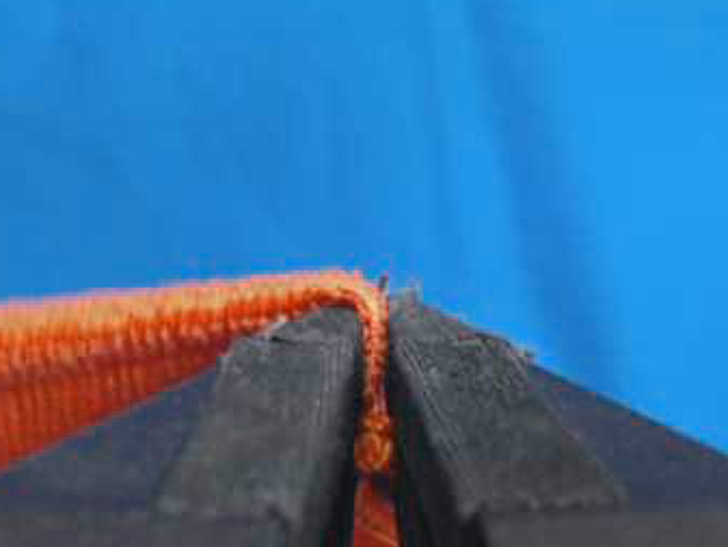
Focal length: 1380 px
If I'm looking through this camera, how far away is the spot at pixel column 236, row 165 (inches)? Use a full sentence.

The spot at pixel column 236, row 165 is at a depth of 14.0 inches.

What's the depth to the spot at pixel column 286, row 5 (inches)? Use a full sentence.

In this image, the depth of the spot at pixel column 286, row 5 is roughly 14.9 inches.

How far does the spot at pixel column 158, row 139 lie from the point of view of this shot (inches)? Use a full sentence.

From the lens, the spot at pixel column 158, row 139 is about 14.1 inches away.

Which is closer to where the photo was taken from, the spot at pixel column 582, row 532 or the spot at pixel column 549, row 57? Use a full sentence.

Of the spot at pixel column 582, row 532 and the spot at pixel column 549, row 57, the lower depth value goes to the spot at pixel column 582, row 532.

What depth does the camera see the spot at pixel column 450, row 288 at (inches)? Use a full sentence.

The camera is separated from the spot at pixel column 450, row 288 by 13.3 inches.

